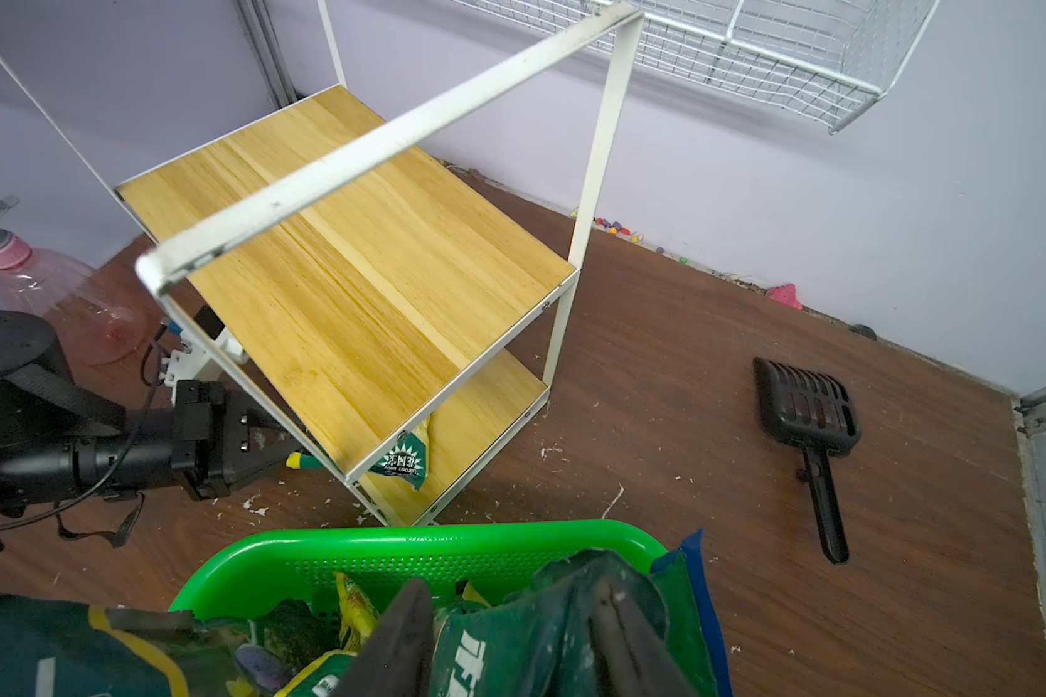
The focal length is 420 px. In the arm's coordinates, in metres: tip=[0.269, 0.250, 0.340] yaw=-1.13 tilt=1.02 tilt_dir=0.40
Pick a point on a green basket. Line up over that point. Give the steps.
Green basket: pixel (361, 553)
Where the gripper would land: (484, 637)
Error right in the picture ≈ -0.098 m
Error up in the picture ≈ 0.048 m
Picture right, in the arm's axes = (cos(yaw), sin(yaw)) = (cos(-1.13), sin(-1.13)) = (0.427, -0.904)
Picture up, in the arm's axes = (-sin(yaw), cos(yaw)) = (0.904, 0.427)
Move = error right × picture right + error up × picture up = -0.098 × (0.427, -0.904) + 0.048 × (0.904, 0.427) = (0.002, 0.109) m
New position = tip + move = (0.269, 0.250) + (0.002, 0.109) = (0.271, 0.359) m
Distance to move = √(0.002² + 0.109²) = 0.109 m
Already lined up (within 0.02 m)? 0.109 ≥ 0.02, so no
